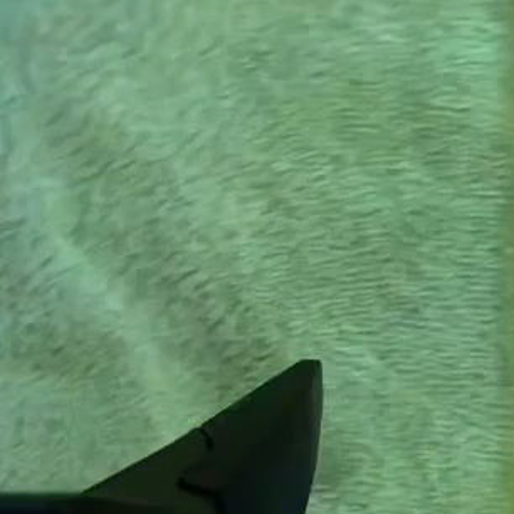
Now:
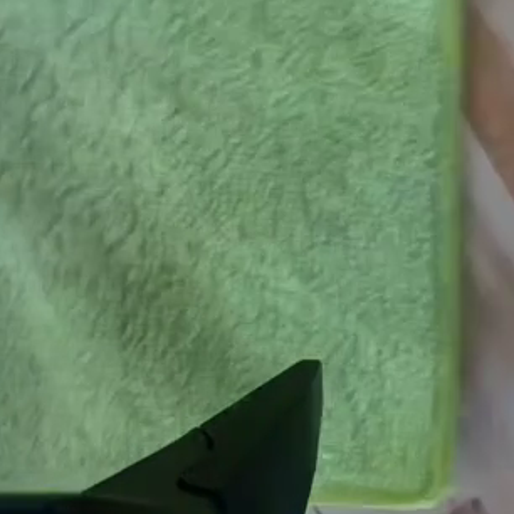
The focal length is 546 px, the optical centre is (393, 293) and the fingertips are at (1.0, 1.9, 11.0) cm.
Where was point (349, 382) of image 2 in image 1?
[420, 452]
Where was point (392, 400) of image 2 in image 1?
[460, 471]
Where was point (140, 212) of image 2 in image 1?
[238, 295]
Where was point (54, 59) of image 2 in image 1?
[174, 167]
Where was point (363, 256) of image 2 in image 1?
[433, 336]
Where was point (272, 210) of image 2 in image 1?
[351, 294]
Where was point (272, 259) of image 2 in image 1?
[350, 338]
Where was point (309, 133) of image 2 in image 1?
[384, 226]
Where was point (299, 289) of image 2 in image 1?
[375, 365]
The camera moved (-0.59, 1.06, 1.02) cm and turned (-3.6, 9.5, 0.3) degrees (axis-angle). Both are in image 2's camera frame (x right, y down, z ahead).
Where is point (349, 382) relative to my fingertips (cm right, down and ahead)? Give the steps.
In image 1: (420, 452)
Lens distortion: small
Corrected for the turn = (420, 452) rotated by (3.6, -9.5, -0.3) degrees = (330, 416)
Parallax in y = 416 - 382 = 34 px
Pixels from centre = 416 - 293 = 123 px
Depth = (focal length × move down - pixels from centre × move ahead) / parallax = (546 × 1.06 - 123 × 1.02) / 34 = (578.76 - 125.46) / 34 = 453.3 / 34 = 13.3 cm
Right of the camera = (x - centre x) × depth / focal length = (349 - 393) × 13.3 / 546 = -1.1 cm
Down from the camera = (y - centre y) × depth / focal length = (382 - 293) × 13.3 / 546 = 2.2 cm
Offset = (right, down, depth) - fingertips = (-1.1, 2.2, 13.3) - (1.0, 1.9, 11.0) = (-2.1, 0.3, 2.3) cm
Would the fingertips close on that exact spot? no
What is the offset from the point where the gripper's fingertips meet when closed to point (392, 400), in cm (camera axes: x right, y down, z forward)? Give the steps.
In image 1: (460, 471)
Lens distortion: small
Corrected for the turn = (460, 471) rotated by (3.6, -9.5, -0.3) degrees = (370, 433)
Parallax in y = 433 - 400 = 33 px
Pixels from centre = 433 - 293 = 140 px
Depth = (focal length × move down - pixels from centre × move ahead) / parallax = (546 × 1.06 - 140 × 1.02) / 33 = (578.76 - 142.8) / 33 = 435.96 / 33 = 13.2 cm
Right of the camera = (x - centre x) × depth / focal length = (392 - 393) × 13.2 / 546 = 0.0 cm
Down from the camera = (y - centre y) × depth / focal length = (400 - 293) × 13.2 / 546 = 2.6 cm
Offset = (right, down, depth) - fingertips = (0.0, 2.6, 13.2) - (1.0, 1.9, 11.0) = (-1.0, 0.7, 2.2) cm
Would the fingertips close on that exact spot? no
